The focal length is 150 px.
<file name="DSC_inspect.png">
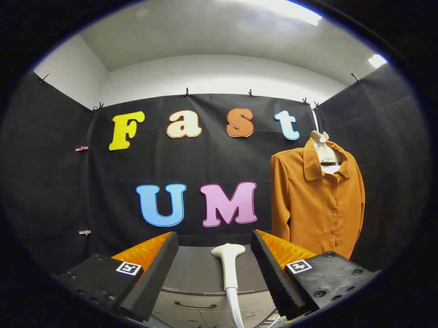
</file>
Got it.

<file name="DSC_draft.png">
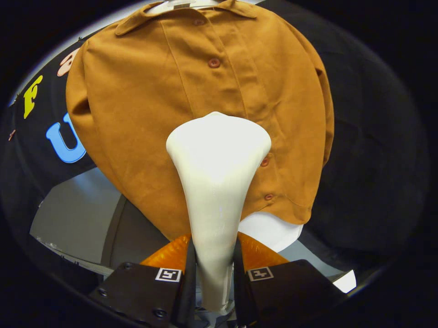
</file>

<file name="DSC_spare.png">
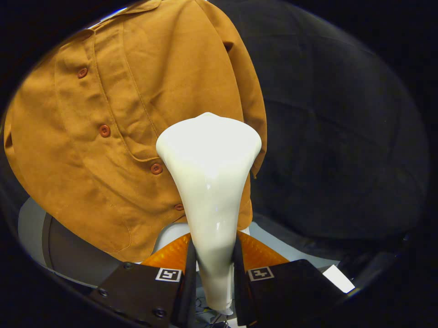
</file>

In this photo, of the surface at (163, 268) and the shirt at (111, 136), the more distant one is the shirt at (111, 136).
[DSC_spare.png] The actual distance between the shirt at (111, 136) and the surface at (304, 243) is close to 950 millimeters.
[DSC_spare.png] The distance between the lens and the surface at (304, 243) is 622 millimeters.
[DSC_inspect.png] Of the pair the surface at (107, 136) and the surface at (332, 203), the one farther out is the surface at (107, 136).
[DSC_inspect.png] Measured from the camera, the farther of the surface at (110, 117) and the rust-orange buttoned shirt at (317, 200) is the surface at (110, 117).
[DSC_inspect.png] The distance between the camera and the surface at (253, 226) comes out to 881 millimeters.
